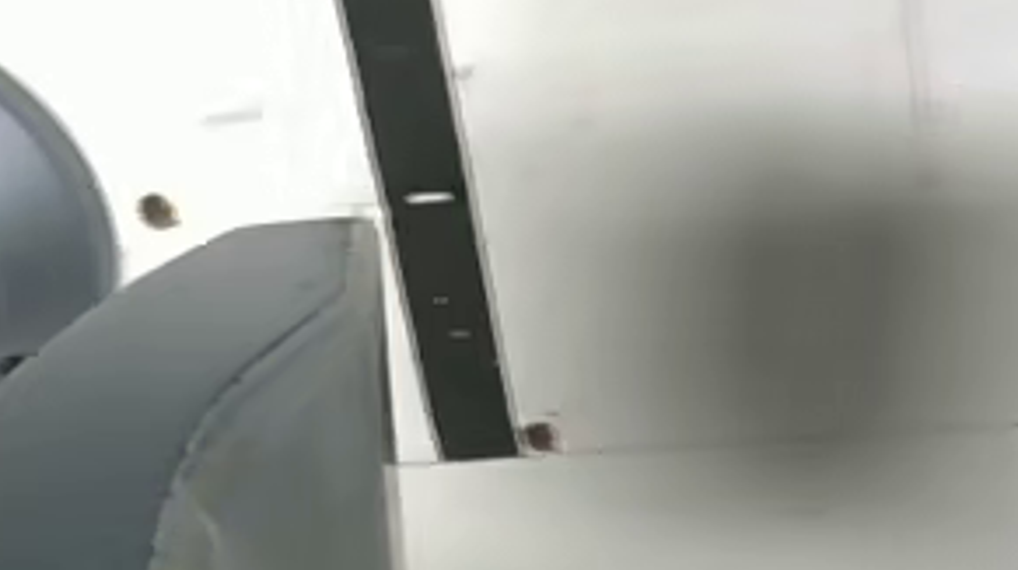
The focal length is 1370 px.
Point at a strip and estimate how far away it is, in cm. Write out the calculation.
Pixel: (411, 113)
Opposite edges: (369, 145), (458, 127)
Size in the image = √((458 − 369)² + (145 − 127)²) = 91 px
Actual size ≈ 2.0 cm
Distance = focal length × actual size ÷ size in the image = 1370 × 2.0 ÷ 91 = 30.1 cm
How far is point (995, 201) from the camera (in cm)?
27.8
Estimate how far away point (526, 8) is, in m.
0.277
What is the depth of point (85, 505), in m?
0.084
